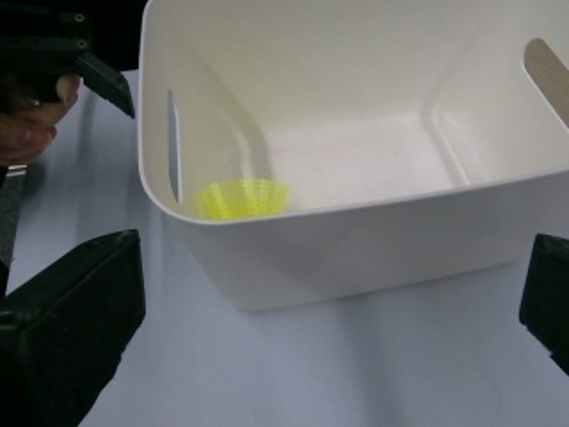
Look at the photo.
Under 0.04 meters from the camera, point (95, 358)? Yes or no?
No.
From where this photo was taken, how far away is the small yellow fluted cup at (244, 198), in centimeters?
Maybe 26.3 centimeters.
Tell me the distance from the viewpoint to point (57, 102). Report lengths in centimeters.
Looks like 26.3 centimeters.
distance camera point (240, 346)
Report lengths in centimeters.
Close to 26.9 centimeters.
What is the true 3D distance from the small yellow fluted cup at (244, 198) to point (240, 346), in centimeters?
~10.3 centimeters
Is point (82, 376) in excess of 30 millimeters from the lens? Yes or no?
Yes.
